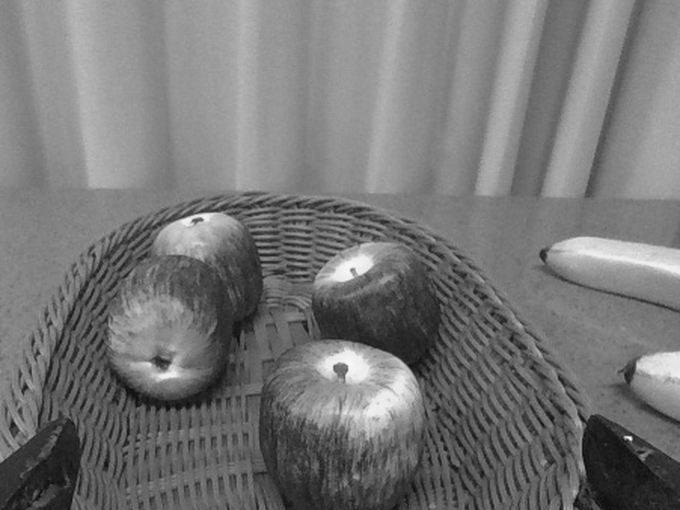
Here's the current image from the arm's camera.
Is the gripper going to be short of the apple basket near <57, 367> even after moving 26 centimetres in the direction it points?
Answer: no
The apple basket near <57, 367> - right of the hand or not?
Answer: no
